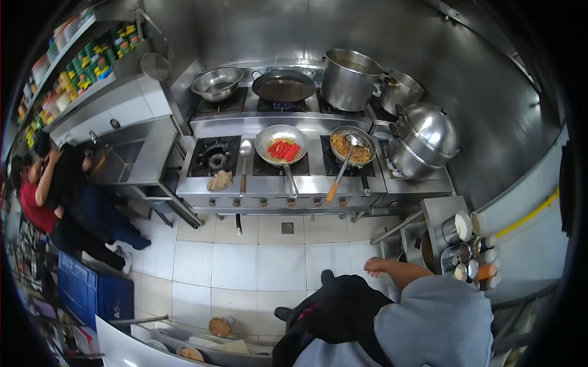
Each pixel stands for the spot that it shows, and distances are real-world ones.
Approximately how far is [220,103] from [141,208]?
1164 millimetres

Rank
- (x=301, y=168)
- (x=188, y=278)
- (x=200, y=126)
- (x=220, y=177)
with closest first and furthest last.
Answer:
(x=220, y=177) < (x=301, y=168) < (x=200, y=126) < (x=188, y=278)

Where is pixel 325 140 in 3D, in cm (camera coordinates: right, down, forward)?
(23.4, -29.2, 109.7)

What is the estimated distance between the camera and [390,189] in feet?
3.100

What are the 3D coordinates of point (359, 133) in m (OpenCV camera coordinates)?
(0.433, -0.328, 1.037)

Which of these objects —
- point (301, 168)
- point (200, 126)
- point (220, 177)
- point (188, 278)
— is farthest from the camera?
point (188, 278)

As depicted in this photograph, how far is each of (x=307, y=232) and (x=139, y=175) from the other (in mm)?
1314

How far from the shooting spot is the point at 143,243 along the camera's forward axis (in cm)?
133.2

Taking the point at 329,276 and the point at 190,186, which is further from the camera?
the point at 329,276

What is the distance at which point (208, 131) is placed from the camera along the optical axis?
1.123m

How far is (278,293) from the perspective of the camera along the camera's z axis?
4.252 ft

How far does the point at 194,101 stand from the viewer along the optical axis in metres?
1.041

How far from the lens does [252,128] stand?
1.162 metres

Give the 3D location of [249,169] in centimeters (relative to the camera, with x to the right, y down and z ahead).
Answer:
(-20.0, -9.9, 98.1)

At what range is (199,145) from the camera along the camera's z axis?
1.038m

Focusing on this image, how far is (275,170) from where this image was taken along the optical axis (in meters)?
0.960

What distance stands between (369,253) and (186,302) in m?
1.601

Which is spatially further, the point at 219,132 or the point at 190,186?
the point at 219,132

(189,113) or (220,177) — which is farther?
(189,113)

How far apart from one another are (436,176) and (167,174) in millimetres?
1784

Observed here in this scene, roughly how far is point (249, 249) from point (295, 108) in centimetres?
112.6

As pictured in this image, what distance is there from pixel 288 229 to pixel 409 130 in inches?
46.21

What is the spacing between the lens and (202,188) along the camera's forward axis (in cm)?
92.5
